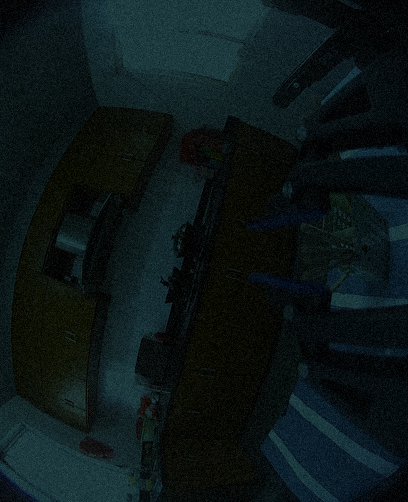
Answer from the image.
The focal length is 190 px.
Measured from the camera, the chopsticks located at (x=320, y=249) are 0.15 m away.
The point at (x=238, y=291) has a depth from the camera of 1.38 m.
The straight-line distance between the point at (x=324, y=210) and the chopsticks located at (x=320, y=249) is 0.10 m.
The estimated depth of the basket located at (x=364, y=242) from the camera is 0.21 m.
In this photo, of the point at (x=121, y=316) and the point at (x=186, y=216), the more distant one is the point at (x=186, y=216).
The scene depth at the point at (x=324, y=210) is 0.07 m.
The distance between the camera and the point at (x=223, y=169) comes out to 1.69 m.
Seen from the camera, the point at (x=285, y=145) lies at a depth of 1.73 m.
